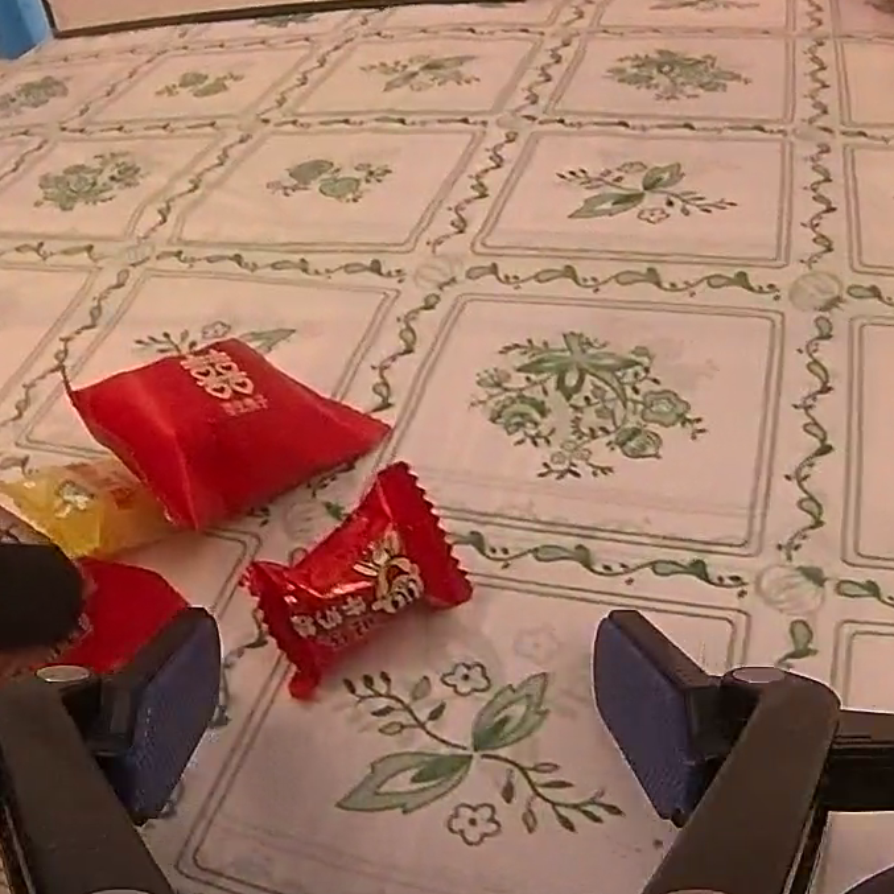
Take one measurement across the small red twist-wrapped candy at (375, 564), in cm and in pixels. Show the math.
Physical size: about 3.7 cm
Endpoints: (269, 632), (440, 524)
Apparent size = sqrt((440 - 269)^2 + (632 - 524)^2) = 202 px
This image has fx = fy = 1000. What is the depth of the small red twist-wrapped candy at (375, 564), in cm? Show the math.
Depth = focal length * physical size / apparent size = 1000 * 3.7 / 202 = 18.3 cm
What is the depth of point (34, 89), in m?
0.459
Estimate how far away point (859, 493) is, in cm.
18.6
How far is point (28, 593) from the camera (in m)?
0.162
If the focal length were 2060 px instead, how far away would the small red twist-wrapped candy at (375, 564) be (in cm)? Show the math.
Depth = focal length * physical size / apparent size = 2060 * 3.7 / 202 = 37.7 cm
